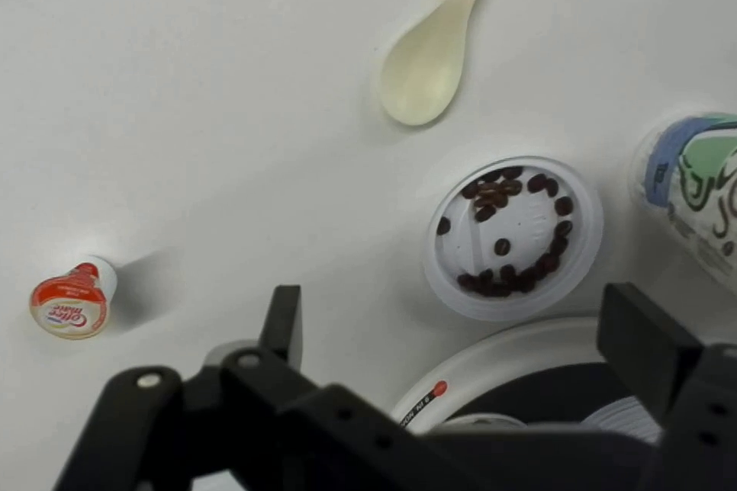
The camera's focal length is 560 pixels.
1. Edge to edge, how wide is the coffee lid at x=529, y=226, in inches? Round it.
approx. 4 inches
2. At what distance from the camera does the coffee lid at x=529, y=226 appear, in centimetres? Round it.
approx. 29 centimetres
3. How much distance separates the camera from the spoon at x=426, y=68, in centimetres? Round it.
approx. 25 centimetres
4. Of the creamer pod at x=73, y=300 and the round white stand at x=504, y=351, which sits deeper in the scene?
the round white stand
